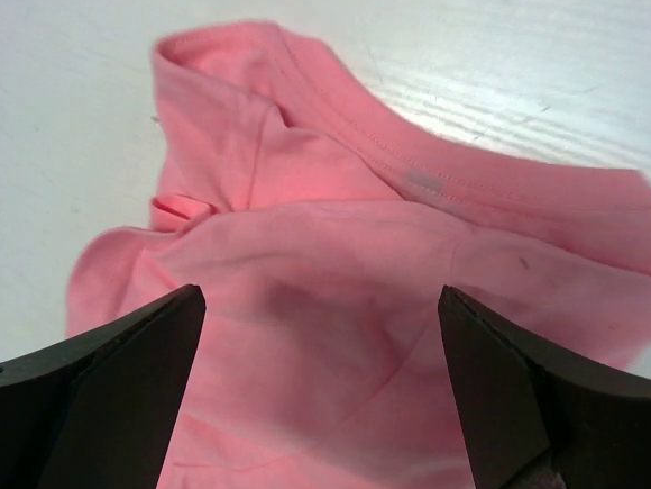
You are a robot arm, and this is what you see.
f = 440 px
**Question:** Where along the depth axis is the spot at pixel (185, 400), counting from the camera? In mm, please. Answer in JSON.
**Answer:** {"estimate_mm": 208}

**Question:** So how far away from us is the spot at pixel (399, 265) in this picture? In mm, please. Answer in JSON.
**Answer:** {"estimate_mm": 179}

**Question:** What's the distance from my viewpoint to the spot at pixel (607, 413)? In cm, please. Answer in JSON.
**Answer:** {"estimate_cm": 6}

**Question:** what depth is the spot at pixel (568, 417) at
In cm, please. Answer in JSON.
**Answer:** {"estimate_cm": 7}

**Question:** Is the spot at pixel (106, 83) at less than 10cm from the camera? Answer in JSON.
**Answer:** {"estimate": false}

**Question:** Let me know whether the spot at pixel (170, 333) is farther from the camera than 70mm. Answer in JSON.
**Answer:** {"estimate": true}

